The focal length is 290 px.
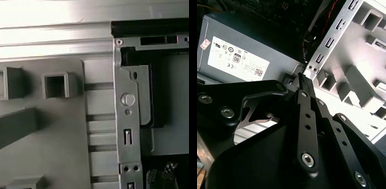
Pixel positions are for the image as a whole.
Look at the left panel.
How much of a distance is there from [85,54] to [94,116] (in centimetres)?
8.0

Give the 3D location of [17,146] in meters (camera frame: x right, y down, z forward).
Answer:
(-0.096, 0.065, 0.397)

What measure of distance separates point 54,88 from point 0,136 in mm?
100

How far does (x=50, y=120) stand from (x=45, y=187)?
0.279ft

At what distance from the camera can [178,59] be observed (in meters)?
0.214

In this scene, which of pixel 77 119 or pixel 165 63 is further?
pixel 77 119

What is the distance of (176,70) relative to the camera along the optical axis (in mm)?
215

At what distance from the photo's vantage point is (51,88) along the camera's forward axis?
1.187 feet

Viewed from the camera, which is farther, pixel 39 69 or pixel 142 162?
pixel 39 69

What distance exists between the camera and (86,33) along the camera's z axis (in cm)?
38.3

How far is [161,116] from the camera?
0.216 metres

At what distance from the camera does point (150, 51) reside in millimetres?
210

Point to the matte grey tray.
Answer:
(66, 131)

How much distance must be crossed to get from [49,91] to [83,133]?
71 millimetres

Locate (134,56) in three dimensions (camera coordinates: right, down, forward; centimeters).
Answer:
(2.9, -2.8, 21.0)

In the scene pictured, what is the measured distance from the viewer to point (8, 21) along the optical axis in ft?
1.302

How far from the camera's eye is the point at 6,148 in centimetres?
40.0

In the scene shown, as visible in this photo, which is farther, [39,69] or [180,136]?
[39,69]
